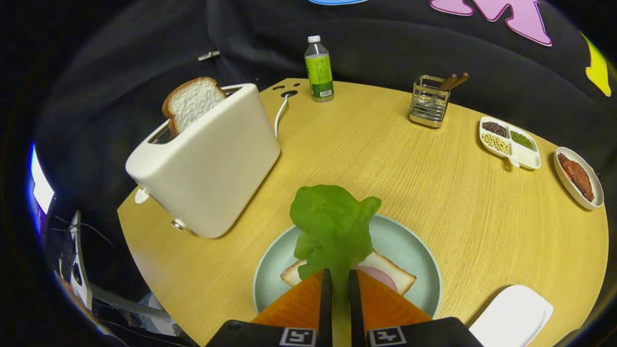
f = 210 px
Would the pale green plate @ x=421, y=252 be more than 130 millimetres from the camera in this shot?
yes
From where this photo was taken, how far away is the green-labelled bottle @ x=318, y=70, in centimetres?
Approximately 47.6 centimetres.
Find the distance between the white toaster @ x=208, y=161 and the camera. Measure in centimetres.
24.0 centimetres.
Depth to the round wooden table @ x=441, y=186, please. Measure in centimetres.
About 27.7 centimetres.
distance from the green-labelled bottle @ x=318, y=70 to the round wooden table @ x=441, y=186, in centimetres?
41.7 centimetres
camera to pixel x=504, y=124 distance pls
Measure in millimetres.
Estimated at 338 millimetres.
